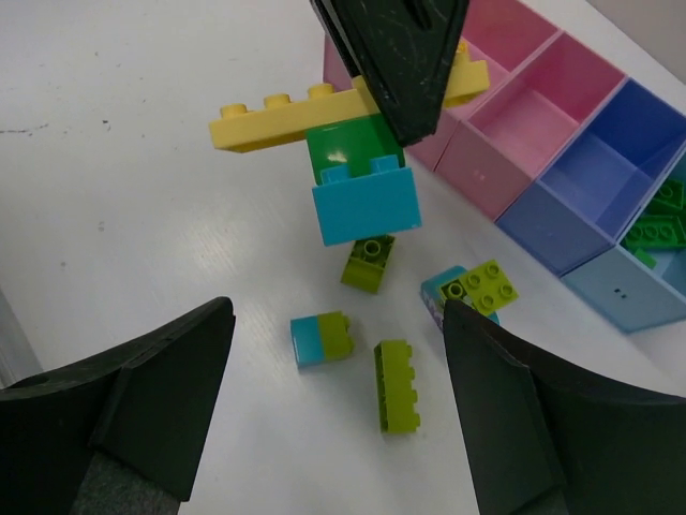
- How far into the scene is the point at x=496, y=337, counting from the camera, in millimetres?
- about 104 millimetres
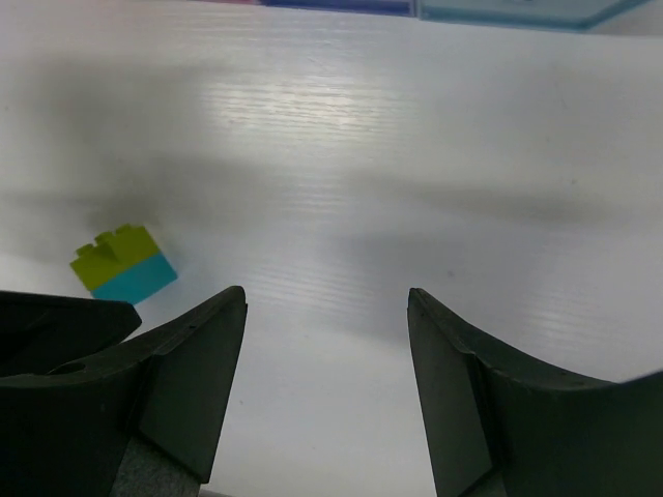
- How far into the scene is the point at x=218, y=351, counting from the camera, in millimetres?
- about 119 millimetres
